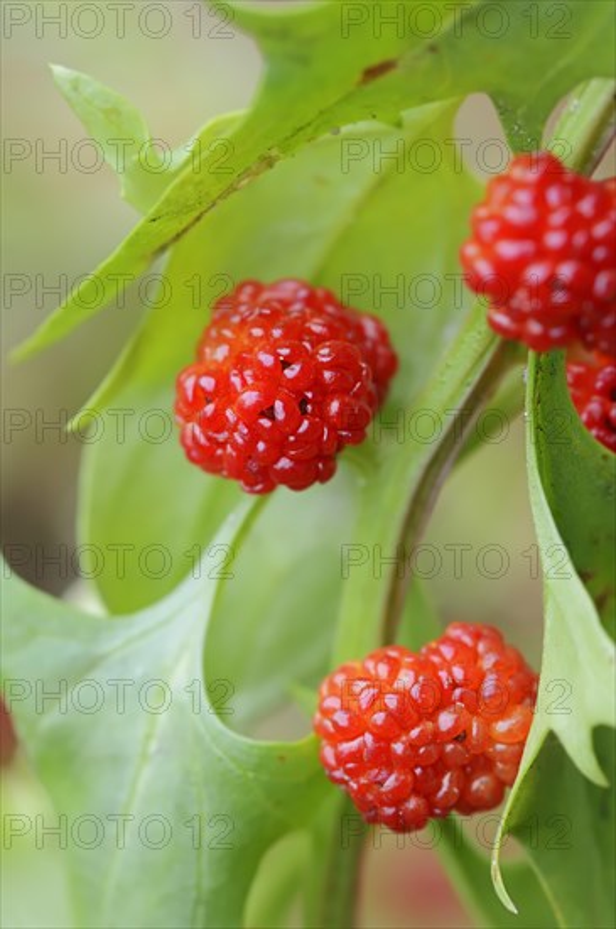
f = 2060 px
- what's the real distance the ripe red fruit at pixel (282, 385) to the green leaf at pixel (232, 252)
No need to be exact.
- 2 centimeters.
- At what distance from the camera does the ripe red fruit at pixel (282, 385) appear? No need to be exact.
- 12 centimeters.
